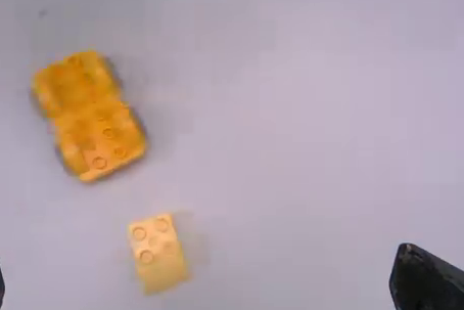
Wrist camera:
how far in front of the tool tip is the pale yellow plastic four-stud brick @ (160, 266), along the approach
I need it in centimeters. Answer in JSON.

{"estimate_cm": 13.2}

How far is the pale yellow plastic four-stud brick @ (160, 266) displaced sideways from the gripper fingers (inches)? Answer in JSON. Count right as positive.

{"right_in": -1.0}

